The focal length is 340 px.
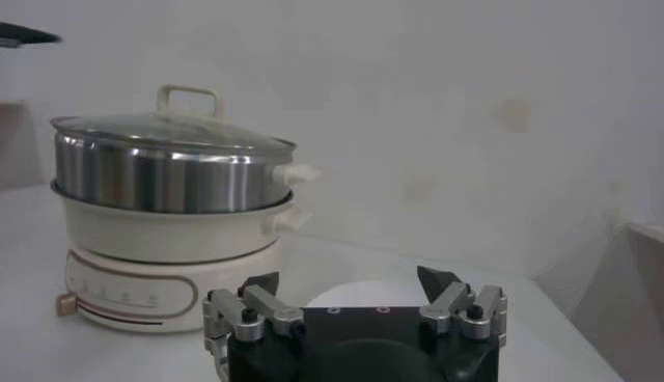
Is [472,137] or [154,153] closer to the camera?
[154,153]

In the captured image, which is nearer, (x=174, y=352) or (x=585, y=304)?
(x=174, y=352)

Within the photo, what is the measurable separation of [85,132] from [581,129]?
2.564ft

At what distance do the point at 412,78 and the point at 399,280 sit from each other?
391 millimetres

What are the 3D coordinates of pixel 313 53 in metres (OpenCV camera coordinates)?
(-0.043, -0.296, 0.702)

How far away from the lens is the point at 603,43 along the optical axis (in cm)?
60.7

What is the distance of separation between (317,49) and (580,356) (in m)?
0.679

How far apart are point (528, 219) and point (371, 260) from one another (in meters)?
0.325

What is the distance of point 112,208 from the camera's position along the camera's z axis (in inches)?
13.52

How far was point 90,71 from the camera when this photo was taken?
0.798m

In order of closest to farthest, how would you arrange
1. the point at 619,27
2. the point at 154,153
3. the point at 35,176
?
the point at 154,153, the point at 619,27, the point at 35,176

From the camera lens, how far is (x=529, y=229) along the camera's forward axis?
0.684 m

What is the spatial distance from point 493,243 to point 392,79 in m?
0.392

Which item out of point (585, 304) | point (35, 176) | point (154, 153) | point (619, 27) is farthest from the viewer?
point (35, 176)

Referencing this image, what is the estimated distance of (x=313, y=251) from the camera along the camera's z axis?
0.685 m

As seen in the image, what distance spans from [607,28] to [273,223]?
0.678 m

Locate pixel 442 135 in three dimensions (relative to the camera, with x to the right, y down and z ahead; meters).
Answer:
(0.216, -0.123, 0.682)

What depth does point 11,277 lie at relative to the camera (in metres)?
0.465

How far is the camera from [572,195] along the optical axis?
0.660m

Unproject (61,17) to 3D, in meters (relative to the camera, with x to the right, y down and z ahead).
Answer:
(-0.635, -0.419, 0.788)

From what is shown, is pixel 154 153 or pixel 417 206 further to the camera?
pixel 417 206

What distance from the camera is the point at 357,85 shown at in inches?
27.41

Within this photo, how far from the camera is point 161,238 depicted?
35.9 cm
